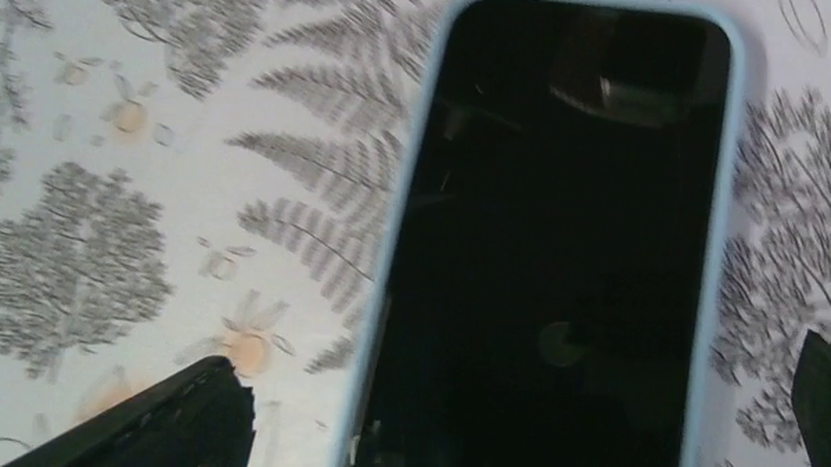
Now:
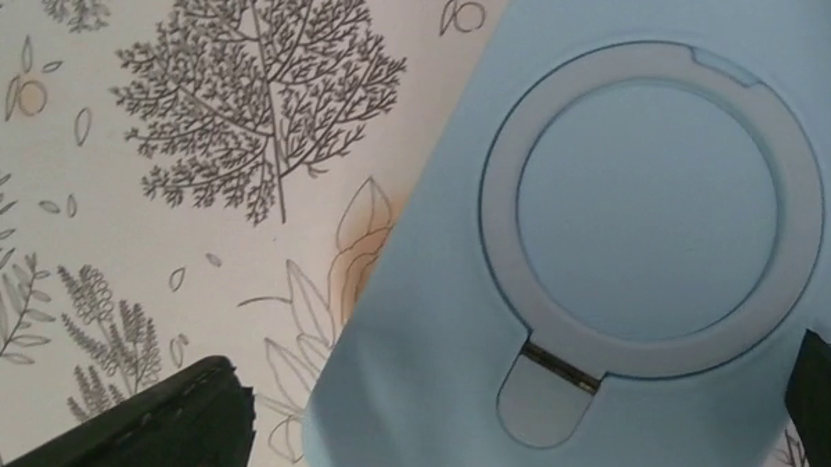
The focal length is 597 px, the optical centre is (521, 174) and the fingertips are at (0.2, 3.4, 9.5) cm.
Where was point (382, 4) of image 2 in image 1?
[175, 241]
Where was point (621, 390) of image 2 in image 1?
out of view
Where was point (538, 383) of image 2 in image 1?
out of view
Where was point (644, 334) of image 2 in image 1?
out of view
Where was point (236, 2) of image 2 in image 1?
[84, 211]
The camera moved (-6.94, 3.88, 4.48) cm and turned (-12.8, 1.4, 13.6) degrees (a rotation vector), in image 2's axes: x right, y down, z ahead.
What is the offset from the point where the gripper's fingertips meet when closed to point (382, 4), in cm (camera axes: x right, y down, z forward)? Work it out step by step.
Same point in image 1: (175, 241)
Lens distortion: small
Without the rotation = (175, 241) rotated by (12.8, -1.4, -13.6) degrees = (171, 190)
Shift in x = 171 - 382 = -211 px
Pixels from centre = 171 - 521 = -350 px
Depth = (focal length * move right - pixels from centre * move ahead) / shift = (597 * (-6.94) - (-350) * 4.48) / (-211) = (-4143.18 - (-1568)) / (-211) = -2575.18 / (-211) = 12.2 cm
Right of the camera = (x - centre x) * depth / focal length = (382 - 521) * 12.2 / 597 = -2.8 cm
Down from the camera = (y - centre y) * depth / focal length = (4 - 174) * 12.2 / 597 = -3.5 cm
Offset = (right, down, depth) - fingertips = (-2.8, -3.5, 12.2) - (0.2, 3.4, 9.5) = (-3.0, -6.9, 2.7) cm
Would closing now pinch that exact spot? no
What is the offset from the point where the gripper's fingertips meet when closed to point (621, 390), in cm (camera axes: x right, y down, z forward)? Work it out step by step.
Same point in image 1: out of view, so can't triangulate
Depth: about 10.1 cm
Right of the camera = (x - centre x) * depth / focal length = (621 - 521) * 10.1 / 597 = 1.7 cm
Down from the camera = (y - centre y) * depth / focal length = (390 - 174) * 10.1 / 597 = 3.7 cm
Offset = (right, down, depth) - fingertips = (1.7, 3.7, 10.1) - (0.2, 3.4, 9.5) = (1.5, 0.3, 0.6) cm
Would closing now pinch that exact spot? yes
